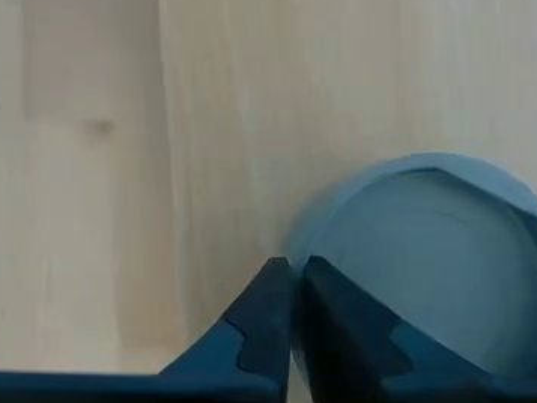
**Question:** Looking at the gripper, is the blue can at (445, 271) off to its left or its right?
1. right 2. left
**Answer:** 1. right

